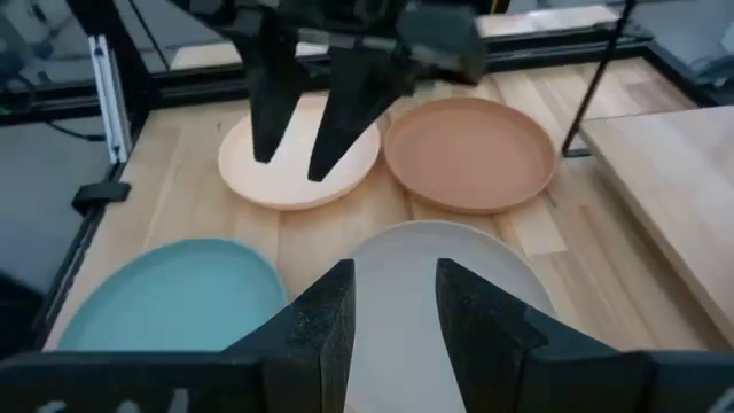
[request] To widen the gripper's gap from the orange plate at column 470, row 153, is a move to the left or to the right needed? Answer in JSON.
[reply] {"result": "left"}
[request] Across the image, toward the blue plate at column 197, row 291, which way does the orange plate at column 470, row 153 need to go? Left or right? Answer in JSON.
[reply] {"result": "left"}
[request] Which vertical direction in the image should the gripper move in to avoid contact with the blue plate at column 197, row 291? Answer in JSON.
[reply] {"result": "up"}
[request] Given the orange plate at column 470, row 153, is the blue plate at column 197, row 291 down or up from it in the picture? Answer in JSON.
[reply] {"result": "down"}
